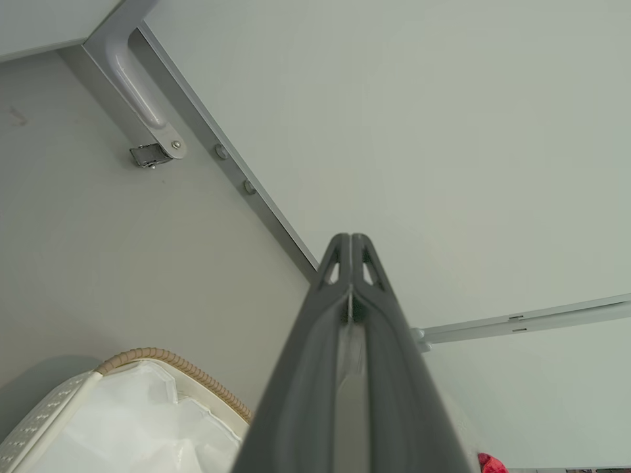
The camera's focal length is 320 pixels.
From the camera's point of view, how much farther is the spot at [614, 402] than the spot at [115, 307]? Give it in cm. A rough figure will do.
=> approximately 40 centimeters
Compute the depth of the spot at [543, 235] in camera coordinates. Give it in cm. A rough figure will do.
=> approximately 61 centimeters
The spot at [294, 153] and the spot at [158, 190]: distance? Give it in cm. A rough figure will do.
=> approximately 26 centimeters
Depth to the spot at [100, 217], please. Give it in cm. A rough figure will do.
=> approximately 49 centimeters
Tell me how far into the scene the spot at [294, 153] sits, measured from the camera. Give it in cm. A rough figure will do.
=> approximately 63 centimeters
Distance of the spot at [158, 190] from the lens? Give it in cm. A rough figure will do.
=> approximately 59 centimeters
